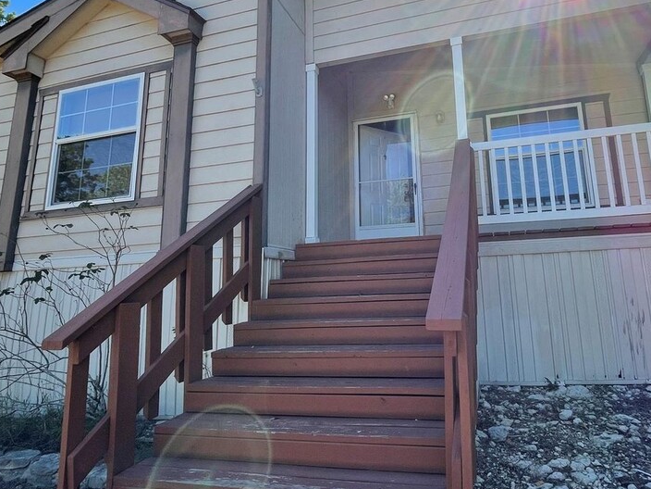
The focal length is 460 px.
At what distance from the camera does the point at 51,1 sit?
18.0 ft

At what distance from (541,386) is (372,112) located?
4.00m

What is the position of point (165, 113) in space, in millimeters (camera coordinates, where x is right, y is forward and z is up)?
(-1581, 4729, 1333)

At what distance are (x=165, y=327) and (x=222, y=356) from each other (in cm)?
144

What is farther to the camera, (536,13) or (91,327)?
(536,13)

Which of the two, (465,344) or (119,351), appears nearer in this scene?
(465,344)

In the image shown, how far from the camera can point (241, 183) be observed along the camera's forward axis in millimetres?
4206

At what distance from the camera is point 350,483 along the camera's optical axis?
6.91 feet

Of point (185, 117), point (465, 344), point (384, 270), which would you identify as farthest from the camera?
point (185, 117)

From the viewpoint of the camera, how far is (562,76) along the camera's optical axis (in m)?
5.54

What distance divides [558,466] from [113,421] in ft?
7.90

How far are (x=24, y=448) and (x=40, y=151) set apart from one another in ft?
10.4

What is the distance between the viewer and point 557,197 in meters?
5.38

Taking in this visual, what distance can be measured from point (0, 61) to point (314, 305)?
5.29m

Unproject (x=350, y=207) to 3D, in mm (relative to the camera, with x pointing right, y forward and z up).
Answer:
(349, 5993, 497)

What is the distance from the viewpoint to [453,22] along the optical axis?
452 cm

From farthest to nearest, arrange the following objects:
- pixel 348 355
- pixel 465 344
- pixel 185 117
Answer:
pixel 185 117 → pixel 348 355 → pixel 465 344

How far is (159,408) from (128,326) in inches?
85.9

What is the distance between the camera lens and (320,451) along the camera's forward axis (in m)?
2.35

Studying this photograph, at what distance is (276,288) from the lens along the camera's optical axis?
12.7 feet

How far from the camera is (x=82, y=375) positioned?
92.3 inches

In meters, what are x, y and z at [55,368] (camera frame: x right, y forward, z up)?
(-2.59, 4.89, -1.17)

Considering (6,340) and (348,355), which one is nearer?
(348,355)
